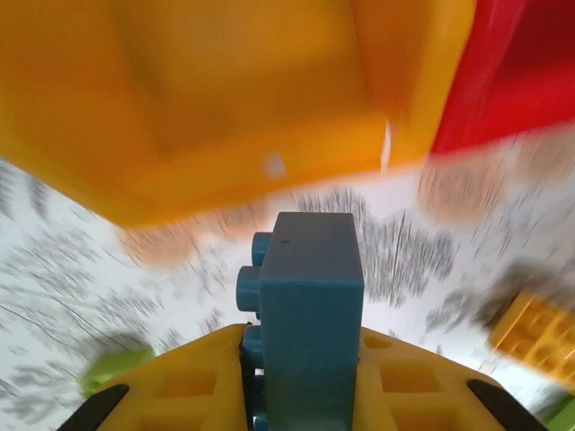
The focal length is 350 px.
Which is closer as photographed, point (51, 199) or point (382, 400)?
point (382, 400)

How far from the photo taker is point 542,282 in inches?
6.91

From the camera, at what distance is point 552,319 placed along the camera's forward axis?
0.526 feet

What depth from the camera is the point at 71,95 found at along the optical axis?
106 mm

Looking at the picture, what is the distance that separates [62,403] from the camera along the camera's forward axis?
0.197 metres

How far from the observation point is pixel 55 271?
17.7 cm

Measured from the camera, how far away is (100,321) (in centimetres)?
18.4

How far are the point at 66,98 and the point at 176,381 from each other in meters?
0.088

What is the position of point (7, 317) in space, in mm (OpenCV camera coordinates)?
(-150, 54, 184)

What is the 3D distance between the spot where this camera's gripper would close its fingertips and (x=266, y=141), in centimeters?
6.5

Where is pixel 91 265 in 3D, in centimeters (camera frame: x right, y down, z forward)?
(-10.1, 2.5, 17.6)

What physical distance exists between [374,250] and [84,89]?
0.448ft

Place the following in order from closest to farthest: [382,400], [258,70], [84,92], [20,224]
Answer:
1. [382,400]
2. [84,92]
3. [258,70]
4. [20,224]

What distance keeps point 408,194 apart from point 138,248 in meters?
0.134

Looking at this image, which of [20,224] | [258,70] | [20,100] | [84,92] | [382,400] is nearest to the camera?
[382,400]

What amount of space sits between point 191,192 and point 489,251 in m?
0.144

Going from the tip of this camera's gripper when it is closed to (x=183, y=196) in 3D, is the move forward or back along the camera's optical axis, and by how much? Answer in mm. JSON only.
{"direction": "forward", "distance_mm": 36}

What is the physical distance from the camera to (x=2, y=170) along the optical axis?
165 mm

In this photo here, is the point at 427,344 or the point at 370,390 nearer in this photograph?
the point at 370,390

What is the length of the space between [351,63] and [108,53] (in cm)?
9.8

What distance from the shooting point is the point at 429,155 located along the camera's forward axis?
0.130m

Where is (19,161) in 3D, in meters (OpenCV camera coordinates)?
(-0.071, -0.014, 0.091)

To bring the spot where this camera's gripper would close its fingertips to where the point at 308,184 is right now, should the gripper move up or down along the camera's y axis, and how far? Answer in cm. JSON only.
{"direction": "up", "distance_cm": 4.7}

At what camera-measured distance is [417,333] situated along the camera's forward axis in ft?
0.601

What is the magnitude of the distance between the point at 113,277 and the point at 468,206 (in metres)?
0.179

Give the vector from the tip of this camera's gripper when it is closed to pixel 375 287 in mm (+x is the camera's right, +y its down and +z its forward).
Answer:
(41, 2, 83)
